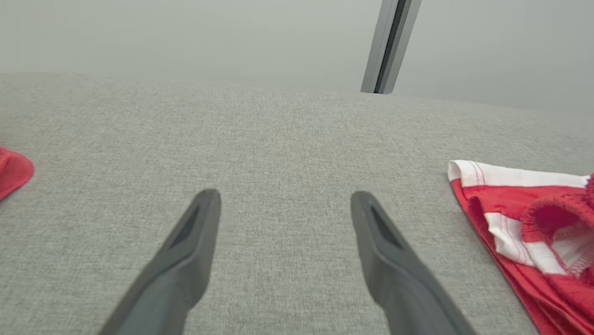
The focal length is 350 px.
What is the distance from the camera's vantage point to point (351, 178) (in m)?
0.244

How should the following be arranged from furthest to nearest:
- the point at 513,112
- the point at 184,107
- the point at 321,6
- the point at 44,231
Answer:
the point at 321,6 → the point at 513,112 → the point at 184,107 → the point at 44,231

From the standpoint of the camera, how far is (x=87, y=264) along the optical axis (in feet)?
0.564

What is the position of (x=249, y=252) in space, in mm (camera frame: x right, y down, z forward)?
(-25, 46, 186)

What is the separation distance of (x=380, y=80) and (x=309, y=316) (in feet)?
2.058

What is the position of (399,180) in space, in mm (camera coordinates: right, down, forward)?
(74, 9, 247)

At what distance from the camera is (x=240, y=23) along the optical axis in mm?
618

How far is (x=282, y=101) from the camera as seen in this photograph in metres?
0.334

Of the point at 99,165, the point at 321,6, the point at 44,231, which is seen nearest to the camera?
the point at 44,231

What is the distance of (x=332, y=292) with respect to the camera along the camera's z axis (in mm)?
170

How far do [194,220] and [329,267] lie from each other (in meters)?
0.110

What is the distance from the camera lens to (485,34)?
0.660 meters

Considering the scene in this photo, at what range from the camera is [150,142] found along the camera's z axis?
26.3cm

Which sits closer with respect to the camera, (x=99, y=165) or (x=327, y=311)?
(x=327, y=311)

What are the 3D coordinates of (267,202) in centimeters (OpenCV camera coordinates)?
(-1.8, 2.2, 21.7)

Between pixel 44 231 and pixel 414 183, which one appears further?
pixel 414 183

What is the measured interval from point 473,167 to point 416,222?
6.6 cm

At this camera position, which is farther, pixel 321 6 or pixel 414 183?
pixel 321 6

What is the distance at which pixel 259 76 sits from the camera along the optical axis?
673 millimetres

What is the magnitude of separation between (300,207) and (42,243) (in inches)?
5.58

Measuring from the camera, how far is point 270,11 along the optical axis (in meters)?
0.610

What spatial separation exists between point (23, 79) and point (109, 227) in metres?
0.251

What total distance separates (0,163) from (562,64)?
2.932ft
